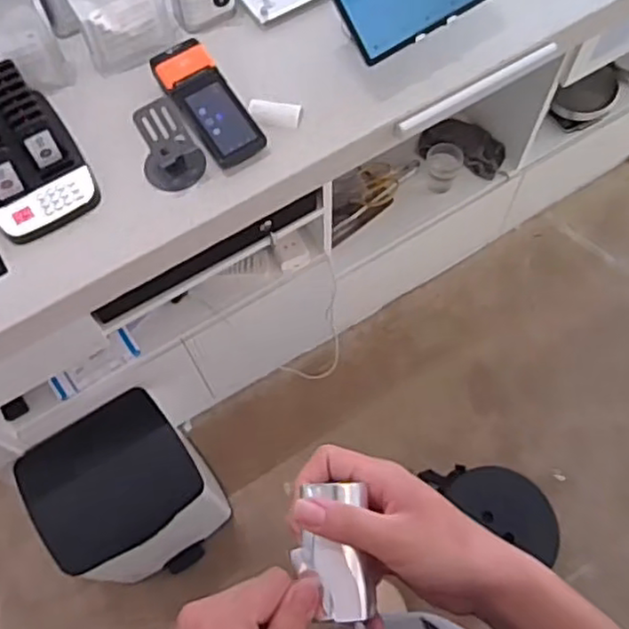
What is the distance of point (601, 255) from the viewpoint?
5.173 feet

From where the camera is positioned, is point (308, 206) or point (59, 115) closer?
point (59, 115)

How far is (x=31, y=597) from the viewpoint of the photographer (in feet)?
4.421

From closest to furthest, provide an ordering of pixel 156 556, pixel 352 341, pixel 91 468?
pixel 91 468, pixel 156 556, pixel 352 341

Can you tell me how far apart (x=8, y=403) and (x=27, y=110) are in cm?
49.6

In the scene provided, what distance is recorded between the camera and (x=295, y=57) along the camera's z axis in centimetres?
100.0

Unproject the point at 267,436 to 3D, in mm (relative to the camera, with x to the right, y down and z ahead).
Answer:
(-108, 275, 1520)

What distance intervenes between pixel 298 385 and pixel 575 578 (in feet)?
2.206

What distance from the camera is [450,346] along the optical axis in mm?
1543

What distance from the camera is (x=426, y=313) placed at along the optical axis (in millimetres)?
1581

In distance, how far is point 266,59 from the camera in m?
0.999

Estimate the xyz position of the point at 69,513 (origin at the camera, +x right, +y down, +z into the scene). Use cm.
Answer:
(-42.1, 33.9, 114.8)

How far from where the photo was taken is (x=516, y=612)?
0.408 metres

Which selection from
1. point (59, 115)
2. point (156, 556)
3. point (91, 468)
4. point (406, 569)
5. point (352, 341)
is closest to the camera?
point (406, 569)

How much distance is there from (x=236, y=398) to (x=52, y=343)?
20.21 inches

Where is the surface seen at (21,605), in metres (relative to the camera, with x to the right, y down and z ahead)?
(-0.588, 0.581, 1.345)

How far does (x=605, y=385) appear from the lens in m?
1.505

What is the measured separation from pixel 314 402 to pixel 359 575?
1103mm

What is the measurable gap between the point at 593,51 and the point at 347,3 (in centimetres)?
48.6

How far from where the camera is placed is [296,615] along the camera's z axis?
1.302ft

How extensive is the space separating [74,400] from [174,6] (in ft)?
2.153

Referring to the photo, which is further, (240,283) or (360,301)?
(360,301)

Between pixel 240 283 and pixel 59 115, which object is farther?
pixel 240 283
